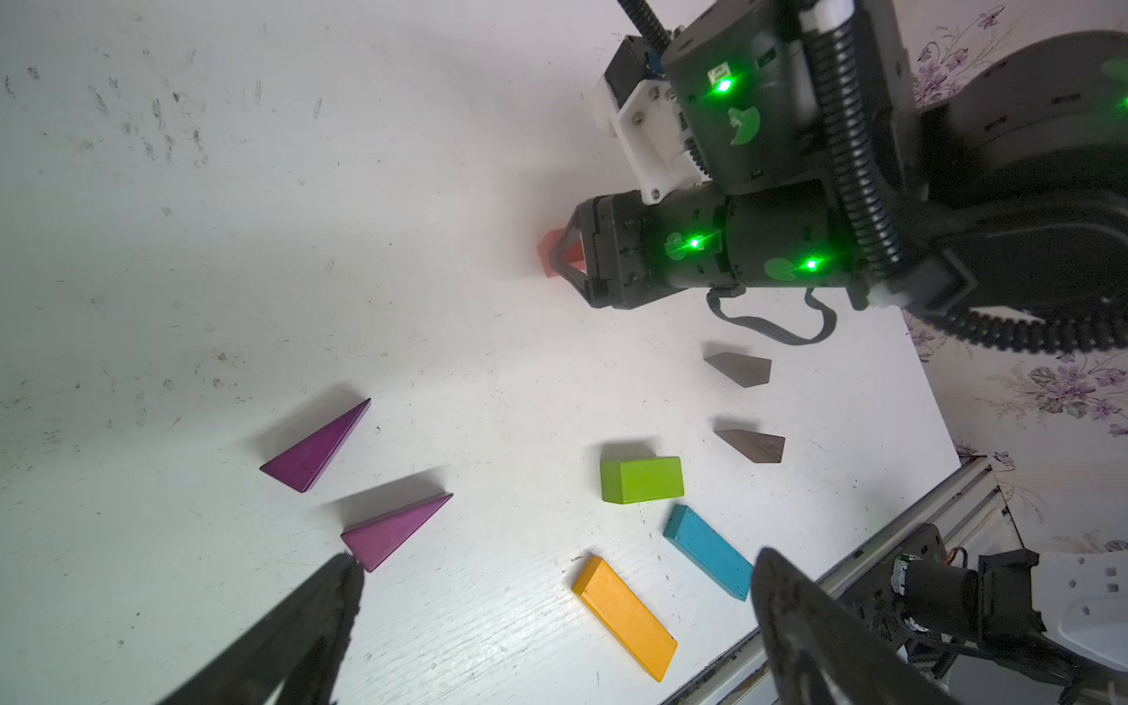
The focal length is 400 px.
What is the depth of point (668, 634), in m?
0.30
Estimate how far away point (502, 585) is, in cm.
27.5
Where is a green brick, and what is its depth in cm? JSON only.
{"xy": [636, 480], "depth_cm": 30.9}
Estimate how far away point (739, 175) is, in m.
0.15
